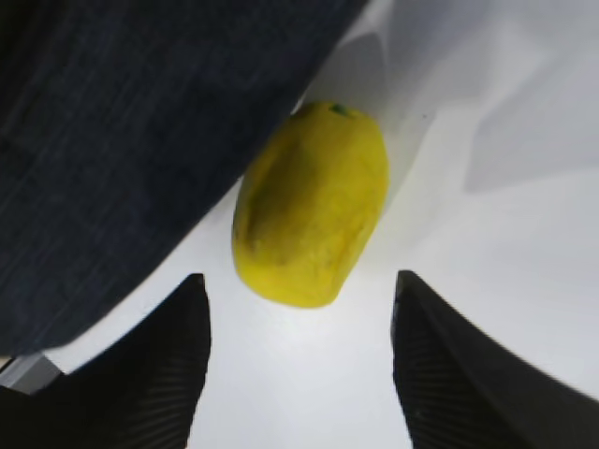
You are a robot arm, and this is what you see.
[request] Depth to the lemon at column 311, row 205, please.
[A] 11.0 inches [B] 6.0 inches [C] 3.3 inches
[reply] [B] 6.0 inches
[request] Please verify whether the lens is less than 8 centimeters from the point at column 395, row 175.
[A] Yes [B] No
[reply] [B] No
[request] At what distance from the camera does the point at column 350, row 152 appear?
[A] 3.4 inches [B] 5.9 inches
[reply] [B] 5.9 inches
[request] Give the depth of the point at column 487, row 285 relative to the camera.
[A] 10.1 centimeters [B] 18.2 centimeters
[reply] [B] 18.2 centimeters
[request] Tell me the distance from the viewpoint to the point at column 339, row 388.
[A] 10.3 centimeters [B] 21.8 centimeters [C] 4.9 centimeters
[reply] [B] 21.8 centimeters
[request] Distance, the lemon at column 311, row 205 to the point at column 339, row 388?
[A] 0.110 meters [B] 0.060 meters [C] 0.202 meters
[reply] [A] 0.110 meters
